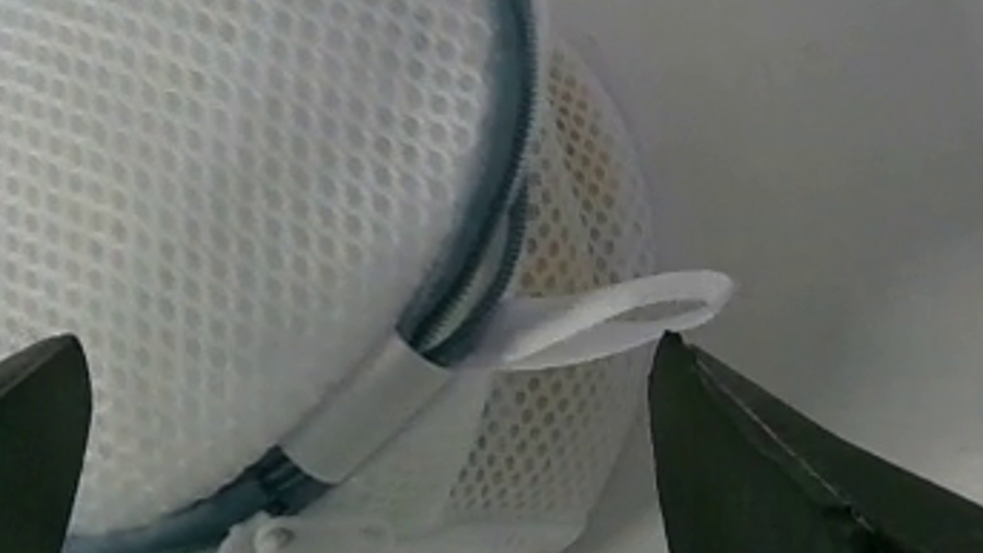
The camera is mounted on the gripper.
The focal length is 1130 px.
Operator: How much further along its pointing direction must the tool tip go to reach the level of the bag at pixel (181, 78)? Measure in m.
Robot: roughly 0.04m
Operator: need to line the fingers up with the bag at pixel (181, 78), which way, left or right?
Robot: left
